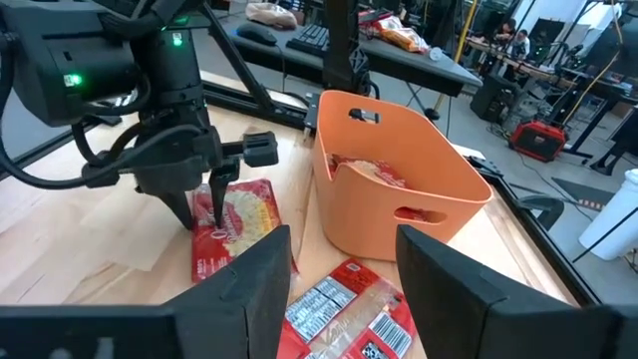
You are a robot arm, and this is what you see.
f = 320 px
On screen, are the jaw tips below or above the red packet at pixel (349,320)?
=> In the image, the jaw tips are above the red packet at pixel (349,320).
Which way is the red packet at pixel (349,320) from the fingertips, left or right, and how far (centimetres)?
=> Close to 2.0 centimetres to the right.
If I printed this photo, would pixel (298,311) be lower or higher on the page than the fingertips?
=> In the photo, pixel (298,311) appears lower than the fingertips.
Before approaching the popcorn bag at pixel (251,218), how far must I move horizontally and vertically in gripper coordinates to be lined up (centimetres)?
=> The gripper should go 8.9 centimetres to the left and 12.4 centimetres down.
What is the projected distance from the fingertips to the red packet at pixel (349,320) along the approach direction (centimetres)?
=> 14.3 centimetres from the fingertips.
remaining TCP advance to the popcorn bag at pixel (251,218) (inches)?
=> 10.0 inches ahead.
